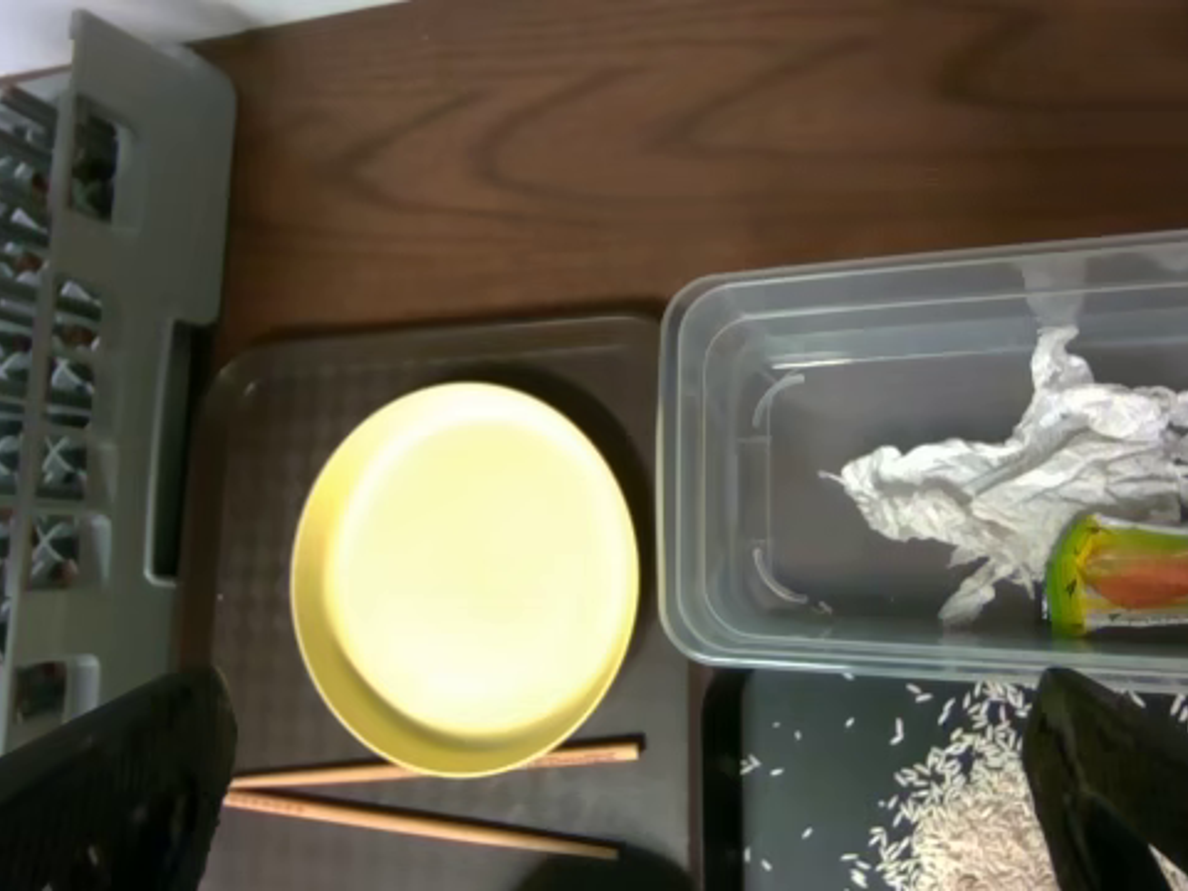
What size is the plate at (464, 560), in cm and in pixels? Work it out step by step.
Actual size ~ 18.6 cm
Opposite edges: (464, 384), (464, 775)
Size in pixels = 775 - 384 = 391 px
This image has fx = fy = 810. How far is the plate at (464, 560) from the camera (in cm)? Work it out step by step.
Depth = focal length * actual size / size in pixels = 810 * 18.6 / 391 = 38.5 cm
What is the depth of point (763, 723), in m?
0.350
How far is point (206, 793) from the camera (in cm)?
9.1
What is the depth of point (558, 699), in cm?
37.8
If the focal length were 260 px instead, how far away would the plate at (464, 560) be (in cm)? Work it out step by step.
Depth = focal length * actual size / size in pixels = 260 * 18.6 / 391 = 12.4 cm
